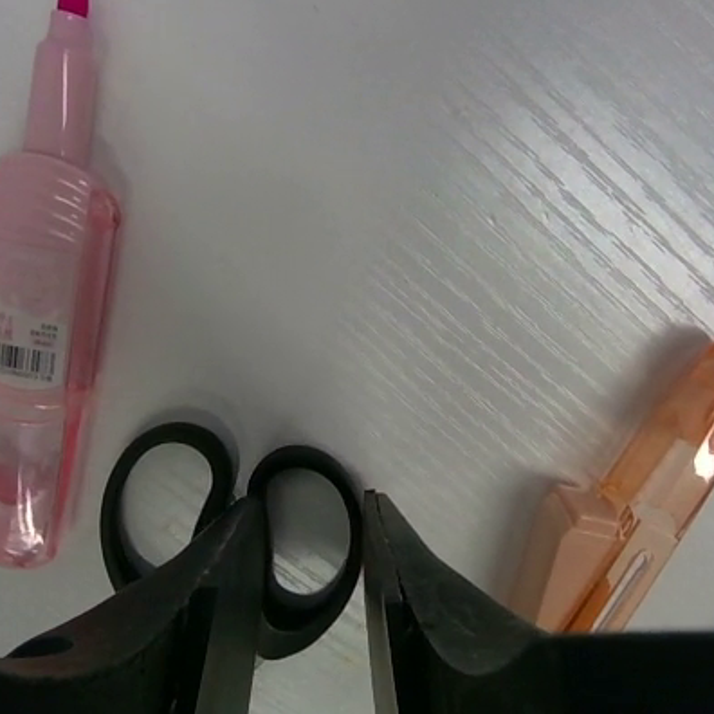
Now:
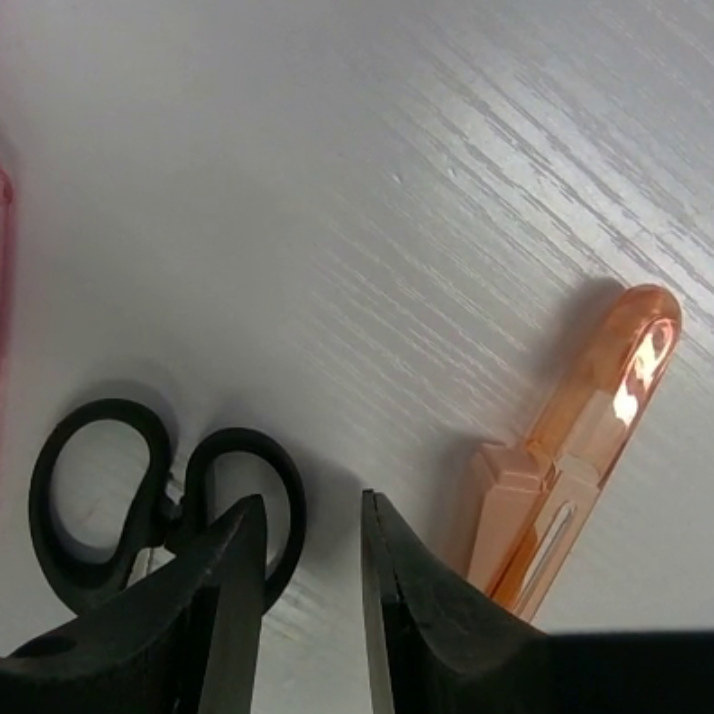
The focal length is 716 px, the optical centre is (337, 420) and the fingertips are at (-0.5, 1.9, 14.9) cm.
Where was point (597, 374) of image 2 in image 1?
[681, 423]
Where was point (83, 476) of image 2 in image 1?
[162, 491]
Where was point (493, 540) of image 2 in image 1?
[565, 583]
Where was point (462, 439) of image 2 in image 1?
[537, 478]
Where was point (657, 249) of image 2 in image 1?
out of view
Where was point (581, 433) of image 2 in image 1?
[661, 483]
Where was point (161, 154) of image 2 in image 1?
[260, 186]
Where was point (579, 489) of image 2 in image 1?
[657, 539]
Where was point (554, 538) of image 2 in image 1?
[627, 585]
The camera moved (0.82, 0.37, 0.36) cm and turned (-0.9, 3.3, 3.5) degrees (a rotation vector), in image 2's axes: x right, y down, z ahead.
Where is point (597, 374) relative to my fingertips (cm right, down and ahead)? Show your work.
In image 1: (681, 423)
Lens distortion: small
Without the rotation = (681, 423) rotated by (0.9, -3.3, -3.5) degrees = (631, 393)
Parallax in x = 631 - 597 = 34 px
Pixels from centre = 631 - 337 = 294 px
Depth = (focal length · move right - pixels from centre · move ahead) / parallax = (716 · 0.82 - 294 · 0.36) / 34 = (587.12 - 105.84) / 34 = 481.28 / 34 = 14.2 cm
Right of the camera = (x - centre x) · depth / focal length = (597 - 337) · 14.2 / 716 = 5.2 cm
Down from the camera = (y - centre y) · depth / focal length = (374 - 420) · 14.2 / 716 = -0.9 cm
From the fingertips = (right, down, depth) - fingertips = (5.2, -0.9, 14.2) - (-0.5, 1.9, 14.9) = (5.7, -2.8, -0.7) cm
Between the fingers? no
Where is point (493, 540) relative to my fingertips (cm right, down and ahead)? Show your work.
In image 1: (565, 583)
Lens distortion: small
Without the rotation = (565, 583) rotated by (0.9, -3.3, -3.5) degrees = (529, 556)
Parallax in x = 529 - 493 = 36 px
Pixels from centre = 529 - 337 = 192 px
Depth = (focal length · move right - pixels from centre · move ahead) / parallax = (716 · 0.82 - 192 · 0.36) / 36 = (587.12 - 69.12) / 36 = 518 / 36 = 14.4 cm
Right of the camera = (x - centre x) · depth / focal length = (493 - 337) · 14.4 / 716 = 3.1 cm
Down from the camera = (y - centre y) · depth / focal length = (540 - 420) · 14.4 / 716 = 2.4 cm
From the fingertips = (right, down, depth) - fingertips = (3.1, 2.4, 14.4) - (-0.5, 1.9, 14.9) = (3.6, 0.5, -0.5) cm
Between the fingers? maybe
